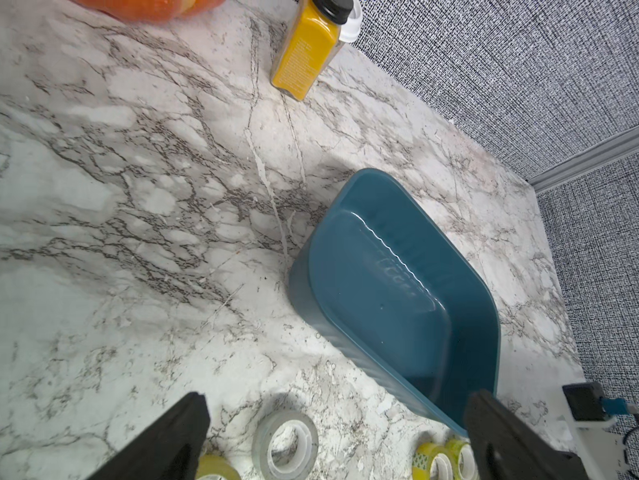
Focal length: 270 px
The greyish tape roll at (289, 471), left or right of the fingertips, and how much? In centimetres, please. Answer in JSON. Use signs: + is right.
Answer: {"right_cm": -3.1}
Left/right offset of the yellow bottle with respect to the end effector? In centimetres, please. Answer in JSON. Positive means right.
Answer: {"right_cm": -1.7}
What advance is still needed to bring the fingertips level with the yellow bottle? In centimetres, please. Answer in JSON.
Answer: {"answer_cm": 25.2}
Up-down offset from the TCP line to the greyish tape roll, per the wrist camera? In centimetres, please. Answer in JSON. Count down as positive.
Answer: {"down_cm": 13.4}
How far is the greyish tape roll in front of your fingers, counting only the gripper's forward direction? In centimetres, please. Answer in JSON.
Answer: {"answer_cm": 4.6}
